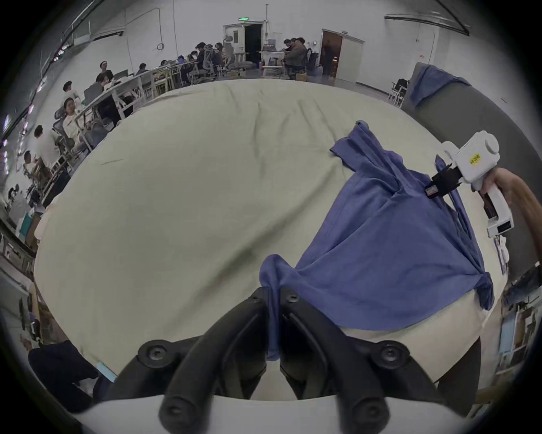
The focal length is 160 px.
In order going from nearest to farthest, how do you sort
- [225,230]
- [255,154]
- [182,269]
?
[182,269]
[225,230]
[255,154]

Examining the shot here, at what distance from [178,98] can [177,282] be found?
0.913 m

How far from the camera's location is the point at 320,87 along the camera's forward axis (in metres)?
0.745

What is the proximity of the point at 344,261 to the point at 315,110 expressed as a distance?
1.662 feet

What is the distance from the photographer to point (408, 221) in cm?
20.0

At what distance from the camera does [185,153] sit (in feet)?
0.989

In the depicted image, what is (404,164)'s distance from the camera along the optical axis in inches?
12.81

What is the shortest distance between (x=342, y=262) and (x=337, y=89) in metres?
1.139

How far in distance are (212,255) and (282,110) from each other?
0.476 meters

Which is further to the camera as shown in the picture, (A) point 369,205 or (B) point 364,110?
(B) point 364,110

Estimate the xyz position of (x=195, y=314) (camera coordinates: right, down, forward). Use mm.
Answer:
(-85, 108, 146)

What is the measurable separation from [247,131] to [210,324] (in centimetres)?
38.4

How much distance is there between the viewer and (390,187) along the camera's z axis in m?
0.253

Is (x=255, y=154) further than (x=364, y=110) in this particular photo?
No

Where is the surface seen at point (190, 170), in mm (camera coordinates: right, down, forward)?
(-151, -88, 270)

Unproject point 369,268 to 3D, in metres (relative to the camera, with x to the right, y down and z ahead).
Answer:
(0.121, 0.063, 0.169)

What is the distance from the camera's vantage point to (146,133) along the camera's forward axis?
15.17 inches

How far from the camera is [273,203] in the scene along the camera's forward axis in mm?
232

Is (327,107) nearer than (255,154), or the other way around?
(255,154)

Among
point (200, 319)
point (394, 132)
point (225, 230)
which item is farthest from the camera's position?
point (394, 132)

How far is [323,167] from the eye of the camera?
281mm

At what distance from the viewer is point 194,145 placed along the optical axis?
0.318 metres

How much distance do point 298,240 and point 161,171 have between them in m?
0.295
